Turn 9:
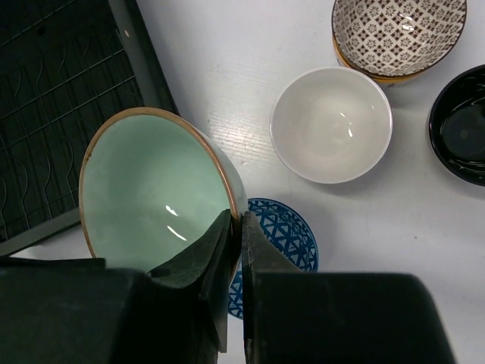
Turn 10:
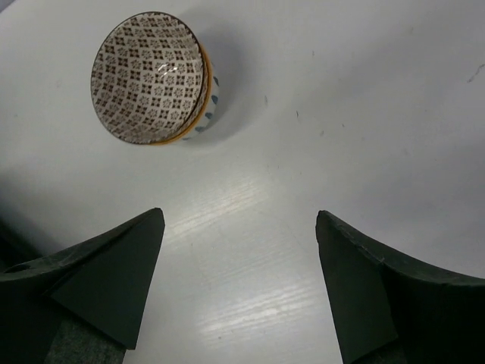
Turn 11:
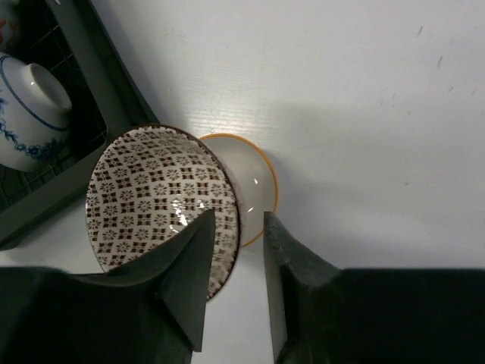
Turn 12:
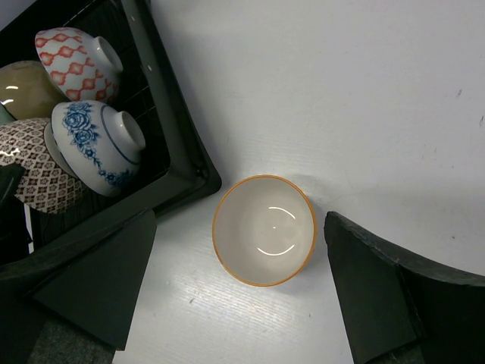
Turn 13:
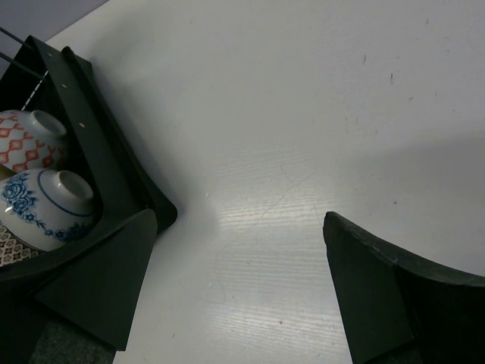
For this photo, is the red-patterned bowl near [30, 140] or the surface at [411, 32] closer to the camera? The surface at [411, 32]
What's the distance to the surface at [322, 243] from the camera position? Around 294 millimetres
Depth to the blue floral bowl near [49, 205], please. Around 323 millimetres
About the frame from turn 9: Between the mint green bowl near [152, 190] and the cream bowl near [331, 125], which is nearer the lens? The mint green bowl
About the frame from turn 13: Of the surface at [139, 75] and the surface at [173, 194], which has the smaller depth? The surface at [173, 194]
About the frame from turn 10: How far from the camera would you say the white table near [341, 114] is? Around 277 millimetres
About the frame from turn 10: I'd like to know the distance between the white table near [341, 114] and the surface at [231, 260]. Around 181 millimetres
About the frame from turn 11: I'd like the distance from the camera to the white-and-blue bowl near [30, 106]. Around 249 millimetres
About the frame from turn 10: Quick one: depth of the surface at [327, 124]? Around 281 millimetres
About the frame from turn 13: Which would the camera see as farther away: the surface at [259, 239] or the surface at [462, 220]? The surface at [259, 239]
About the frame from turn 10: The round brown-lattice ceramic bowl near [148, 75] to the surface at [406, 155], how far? Around 263 millimetres
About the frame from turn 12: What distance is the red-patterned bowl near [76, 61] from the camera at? Around 347 millimetres
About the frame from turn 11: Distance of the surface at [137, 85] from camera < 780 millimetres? Yes
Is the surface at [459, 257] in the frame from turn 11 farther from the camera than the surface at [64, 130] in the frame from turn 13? No
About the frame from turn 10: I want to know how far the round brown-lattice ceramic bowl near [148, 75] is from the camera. Around 309 millimetres
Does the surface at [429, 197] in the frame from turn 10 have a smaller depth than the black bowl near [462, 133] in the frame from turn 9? Yes
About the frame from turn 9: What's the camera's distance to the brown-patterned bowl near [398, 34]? Around 320 millimetres
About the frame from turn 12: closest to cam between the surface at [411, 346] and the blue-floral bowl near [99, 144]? The surface at [411, 346]
